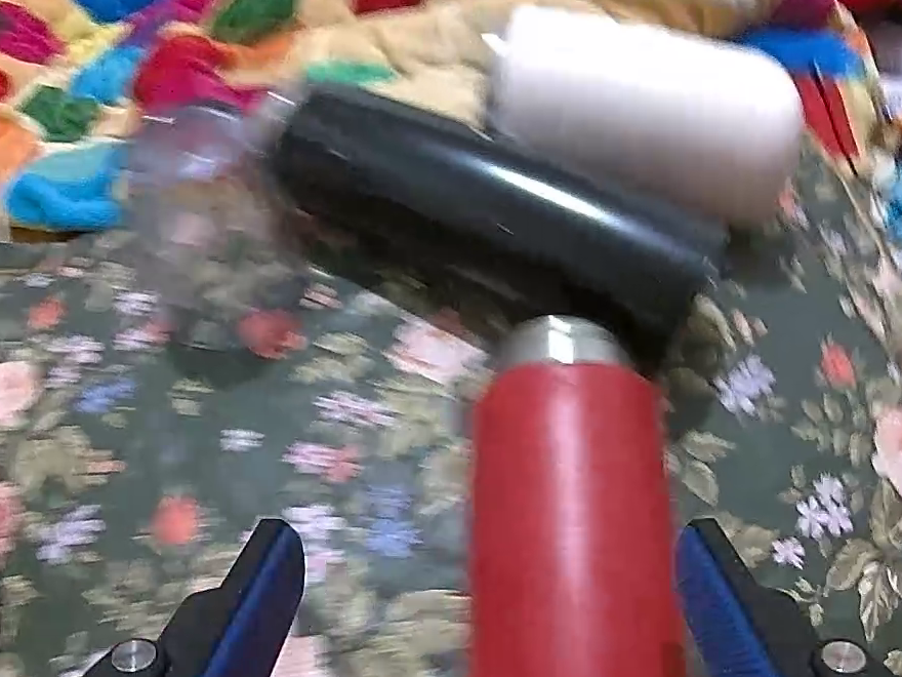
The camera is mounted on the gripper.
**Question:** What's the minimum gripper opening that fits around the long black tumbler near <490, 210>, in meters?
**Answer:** It's about 0.053 m across.

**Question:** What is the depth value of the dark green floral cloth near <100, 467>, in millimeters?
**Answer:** About 216 mm.

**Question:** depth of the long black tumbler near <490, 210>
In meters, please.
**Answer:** I'd say 0.220 m.

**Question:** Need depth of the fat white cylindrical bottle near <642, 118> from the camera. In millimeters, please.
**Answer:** Somewhere near 241 mm.

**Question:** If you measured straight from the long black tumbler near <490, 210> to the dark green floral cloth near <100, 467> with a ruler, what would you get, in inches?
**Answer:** Somewhere around 7.2 in.

